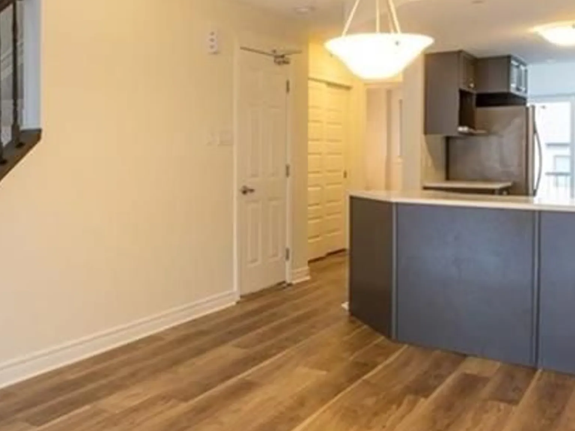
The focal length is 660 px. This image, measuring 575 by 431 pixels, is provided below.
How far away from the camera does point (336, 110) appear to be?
735cm

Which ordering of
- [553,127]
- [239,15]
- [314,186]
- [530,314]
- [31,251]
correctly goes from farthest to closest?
[553,127], [314,186], [239,15], [530,314], [31,251]

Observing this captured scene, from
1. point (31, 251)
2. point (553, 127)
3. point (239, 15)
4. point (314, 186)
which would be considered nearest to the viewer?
point (31, 251)

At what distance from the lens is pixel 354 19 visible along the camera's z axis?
4944 millimetres

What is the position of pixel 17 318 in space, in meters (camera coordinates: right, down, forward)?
(-1.42, 0.54, 3.29)

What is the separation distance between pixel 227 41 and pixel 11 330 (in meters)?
2.72

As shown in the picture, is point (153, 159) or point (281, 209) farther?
point (281, 209)

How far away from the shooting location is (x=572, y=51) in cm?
699

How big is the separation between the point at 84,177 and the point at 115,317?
0.92 meters

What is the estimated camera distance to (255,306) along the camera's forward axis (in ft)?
16.7

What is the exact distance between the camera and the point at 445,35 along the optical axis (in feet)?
18.2

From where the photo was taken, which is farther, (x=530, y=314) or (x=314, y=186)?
(x=314, y=186)

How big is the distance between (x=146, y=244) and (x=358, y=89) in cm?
448

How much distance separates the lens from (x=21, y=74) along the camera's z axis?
12.7 ft

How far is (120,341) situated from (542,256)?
248 centimetres

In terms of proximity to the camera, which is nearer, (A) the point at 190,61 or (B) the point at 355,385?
(B) the point at 355,385

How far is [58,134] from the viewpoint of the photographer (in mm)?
3477

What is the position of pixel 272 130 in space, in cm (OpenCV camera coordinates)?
(-16, -72, 560)

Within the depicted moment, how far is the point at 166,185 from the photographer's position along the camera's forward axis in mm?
4374

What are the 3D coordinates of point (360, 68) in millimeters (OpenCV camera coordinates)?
(285, -623, 2827)

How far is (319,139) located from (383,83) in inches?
78.6

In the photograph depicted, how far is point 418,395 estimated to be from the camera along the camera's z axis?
350 centimetres

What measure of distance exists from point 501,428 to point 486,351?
1.10 meters
